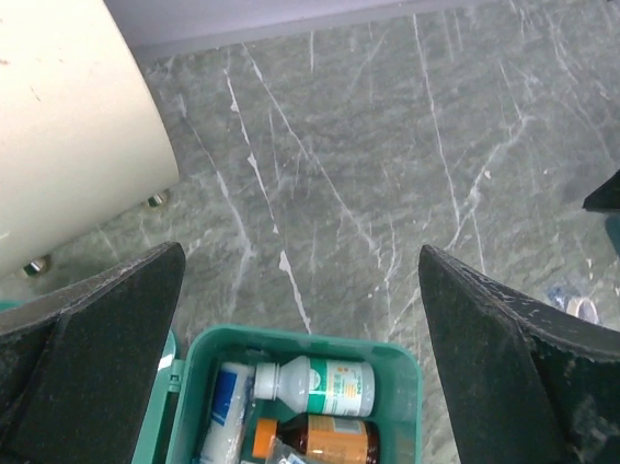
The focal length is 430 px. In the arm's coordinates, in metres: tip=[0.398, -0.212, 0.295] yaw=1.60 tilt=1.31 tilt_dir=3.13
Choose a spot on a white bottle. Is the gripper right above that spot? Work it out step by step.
White bottle: at (337, 387)
Where the gripper would land: (287, 328)
Error right in the image ~ 0.048 m
Error up in the image ~ -0.034 m
Image right, in the arm's axes = (cos(yaw), sin(yaw)) = (cos(1.60), sin(1.60)) = (-0.029, 1.000)
Image up, in the arm's axes = (-sin(yaw), cos(yaw)) = (-1.000, -0.029)
Move = error right * image right + error up * image up = 0.048 * (-0.029, 1.000) + (-0.034) * (-1.000, -0.029) = (0.033, 0.049) m
New position = tip + move = (0.398, -0.212) + (0.033, 0.049) = (0.431, -0.163) m
Distance to move = sqrt(0.033**2 + 0.049**2) = 0.059 m
Lined up (within 0.02 m)? 0.059 >= 0.02, so no
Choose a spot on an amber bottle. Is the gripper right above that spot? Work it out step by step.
Amber bottle: at (329, 439)
Where the gripper would land: (287, 328)
Error right in the image ~ 0.041 m
Error up in the image ~ -0.072 m
Image right, in the arm's axes = (cos(yaw), sin(yaw)) = (cos(1.60), sin(1.60)) = (-0.029, 1.000)
Image up, in the arm's axes = (-sin(yaw), cos(yaw)) = (-1.000, -0.029)
Move = error right * image right + error up * image up = 0.041 * (-0.029, 1.000) + (-0.072) * (-1.000, -0.029) = (0.071, 0.043) m
New position = tip + move = (0.398, -0.212) + (0.071, 0.043) = (0.469, -0.169) m
Distance to move = sqrt(0.071**2 + 0.043**2) = 0.083 m
Lined up (within 0.02 m)? 0.083 >= 0.02, so no
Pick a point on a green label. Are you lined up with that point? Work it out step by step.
Green label: at (319, 366)
Where the gripper would land: (287, 328)
Error right in the image ~ 0.033 m
Error up in the image ~ -0.017 m
Image right, in the arm's axes = (cos(yaw), sin(yaw)) = (cos(1.60), sin(1.60)) = (-0.029, 1.000)
Image up, in the arm's axes = (-sin(yaw), cos(yaw)) = (-1.000, -0.029)
Move = error right * image right + error up * image up = 0.033 * (-0.029, 1.000) + (-0.017) * (-1.000, -0.029) = (0.016, 0.033) m
New position = tip + move = (0.398, -0.212) + (0.016, 0.033) = (0.414, -0.179) m
Distance to move = sqrt(0.016**2 + 0.033**2) = 0.037 m
Lined up (within 0.02 m)? 0.037 >= 0.02, so no
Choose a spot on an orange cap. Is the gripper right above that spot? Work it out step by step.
Orange cap: at (265, 433)
Where the gripper would land: (287, 328)
Error right in the image ~ -0.009 m
Error up in the image ~ -0.069 m
Image right, in the arm's axes = (cos(yaw), sin(yaw)) = (cos(1.60), sin(1.60)) = (-0.029, 1.000)
Image up, in the arm's axes = (-sin(yaw), cos(yaw)) = (-1.000, -0.029)
Move = error right * image right + error up * image up = -0.009 * (-0.029, 1.000) + (-0.069) * (-1.000, -0.029) = (0.069, -0.007) m
New position = tip + move = (0.398, -0.212) + (0.069, -0.007) = (0.467, -0.219) m
Distance to move = sqrt(0.069**2 + (-0.007)**2) = 0.069 m
Lined up (within 0.02 m)? 0.069 >= 0.02, so no
